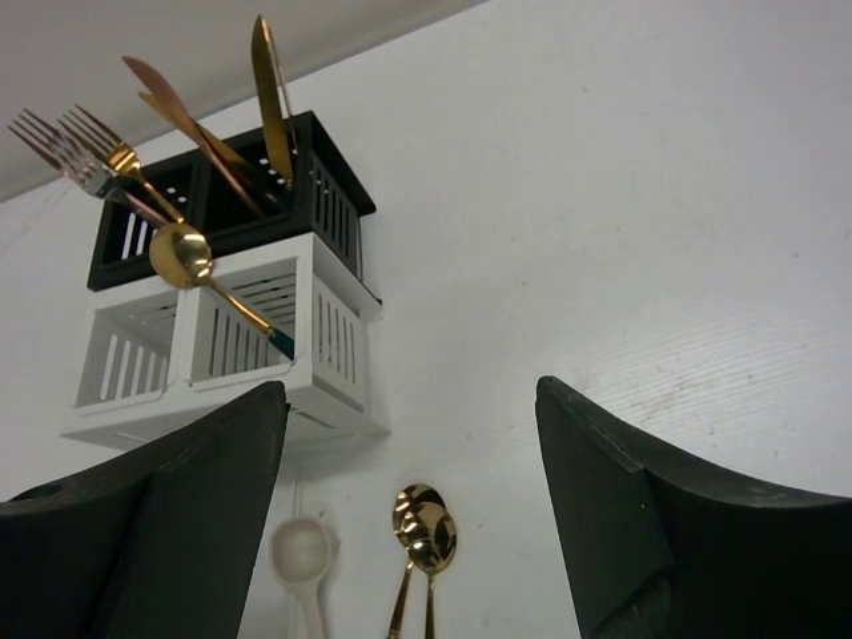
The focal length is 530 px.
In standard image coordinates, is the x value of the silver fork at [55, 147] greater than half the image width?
no
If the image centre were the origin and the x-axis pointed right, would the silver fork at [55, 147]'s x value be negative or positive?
negative
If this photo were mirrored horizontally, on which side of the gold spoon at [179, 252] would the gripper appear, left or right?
left
